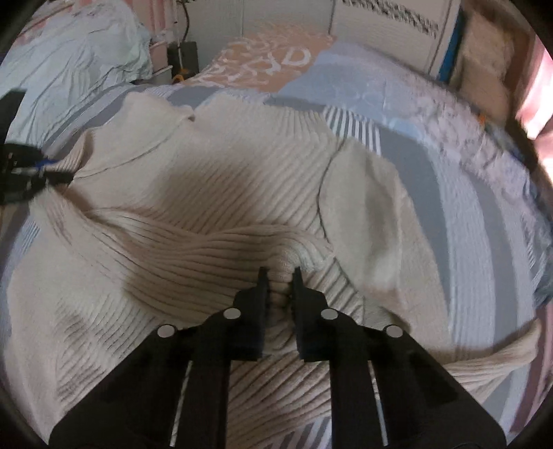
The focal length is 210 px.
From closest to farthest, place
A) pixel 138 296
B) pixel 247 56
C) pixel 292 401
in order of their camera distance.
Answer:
1. pixel 292 401
2. pixel 138 296
3. pixel 247 56

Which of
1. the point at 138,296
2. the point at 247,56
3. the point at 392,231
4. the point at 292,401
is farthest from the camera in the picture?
the point at 247,56

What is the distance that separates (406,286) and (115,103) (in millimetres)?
554

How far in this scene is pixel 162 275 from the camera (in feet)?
0.419

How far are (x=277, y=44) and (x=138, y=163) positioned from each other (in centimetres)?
115.6

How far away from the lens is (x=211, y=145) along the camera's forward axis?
0.651 ft

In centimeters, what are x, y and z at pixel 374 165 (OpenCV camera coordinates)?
(9.5, -5.4, 18.8)

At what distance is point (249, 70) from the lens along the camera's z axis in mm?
817

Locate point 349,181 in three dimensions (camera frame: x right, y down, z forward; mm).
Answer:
(67, -37, 187)

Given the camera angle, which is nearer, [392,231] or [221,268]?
[221,268]

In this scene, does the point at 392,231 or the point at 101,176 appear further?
the point at 101,176

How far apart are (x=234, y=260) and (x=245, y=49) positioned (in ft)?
4.110

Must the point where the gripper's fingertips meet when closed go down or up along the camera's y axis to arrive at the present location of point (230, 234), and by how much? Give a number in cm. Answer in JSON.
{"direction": "up", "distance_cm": 2.8}

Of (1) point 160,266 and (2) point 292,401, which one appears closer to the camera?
(2) point 292,401

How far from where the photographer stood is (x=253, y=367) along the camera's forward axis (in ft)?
0.336

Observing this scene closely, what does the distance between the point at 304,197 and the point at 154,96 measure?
0.231m

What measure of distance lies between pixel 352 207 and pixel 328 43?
1.459 meters

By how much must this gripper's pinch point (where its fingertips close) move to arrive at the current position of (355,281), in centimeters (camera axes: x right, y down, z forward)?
(5.4, 0.5, 1.0)

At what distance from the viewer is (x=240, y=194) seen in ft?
0.573

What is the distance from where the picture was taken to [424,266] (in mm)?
144

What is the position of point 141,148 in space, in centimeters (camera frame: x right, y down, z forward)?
(-15.3, -8.3, 19.7)

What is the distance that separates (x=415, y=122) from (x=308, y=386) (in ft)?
2.429

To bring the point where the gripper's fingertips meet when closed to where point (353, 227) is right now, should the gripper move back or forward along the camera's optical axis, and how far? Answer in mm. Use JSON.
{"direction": "forward", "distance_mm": 33}

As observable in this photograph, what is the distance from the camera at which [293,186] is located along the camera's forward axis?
0.184 meters

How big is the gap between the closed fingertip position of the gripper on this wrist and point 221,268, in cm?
3.7

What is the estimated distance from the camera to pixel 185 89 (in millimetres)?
310

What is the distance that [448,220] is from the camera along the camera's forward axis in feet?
0.613
